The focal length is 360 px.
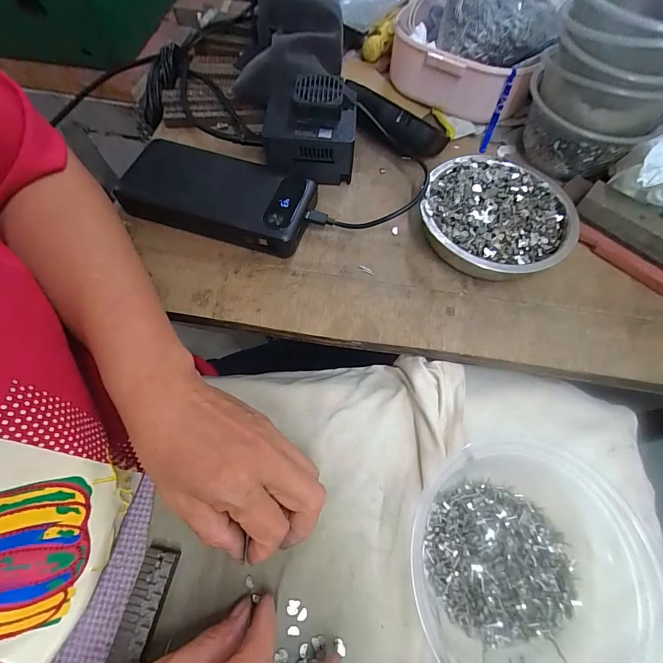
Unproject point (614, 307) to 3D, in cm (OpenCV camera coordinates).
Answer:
(22.2, -1.9, 28.1)

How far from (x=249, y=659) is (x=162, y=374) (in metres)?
0.150

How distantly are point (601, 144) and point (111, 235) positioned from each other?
0.384 m

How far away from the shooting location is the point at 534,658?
21.5cm

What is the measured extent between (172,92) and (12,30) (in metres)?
0.287

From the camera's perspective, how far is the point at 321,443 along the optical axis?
25.7cm

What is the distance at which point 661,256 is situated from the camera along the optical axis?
279mm

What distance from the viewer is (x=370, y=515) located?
0.779 feet

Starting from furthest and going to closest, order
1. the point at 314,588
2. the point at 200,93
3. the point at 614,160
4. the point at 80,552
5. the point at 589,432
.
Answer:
the point at 200,93
the point at 614,160
the point at 589,432
the point at 314,588
the point at 80,552

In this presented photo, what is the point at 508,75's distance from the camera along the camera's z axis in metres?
0.308

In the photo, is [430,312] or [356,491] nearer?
[356,491]

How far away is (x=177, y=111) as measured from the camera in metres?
0.355

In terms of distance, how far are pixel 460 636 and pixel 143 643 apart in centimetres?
18.2

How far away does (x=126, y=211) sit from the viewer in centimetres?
30.5

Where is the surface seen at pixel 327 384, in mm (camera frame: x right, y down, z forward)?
(-3, 43, 289)

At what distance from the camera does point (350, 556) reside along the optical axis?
22.8 centimetres

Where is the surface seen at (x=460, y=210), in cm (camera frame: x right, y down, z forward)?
(10.5, -9.8, 29.1)

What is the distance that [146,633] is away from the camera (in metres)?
0.201

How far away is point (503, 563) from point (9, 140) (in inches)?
15.51

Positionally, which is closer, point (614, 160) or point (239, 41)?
point (614, 160)

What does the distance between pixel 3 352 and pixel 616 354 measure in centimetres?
37.0

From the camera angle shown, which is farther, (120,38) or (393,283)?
(120,38)

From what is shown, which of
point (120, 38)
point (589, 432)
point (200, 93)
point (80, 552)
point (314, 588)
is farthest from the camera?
point (120, 38)
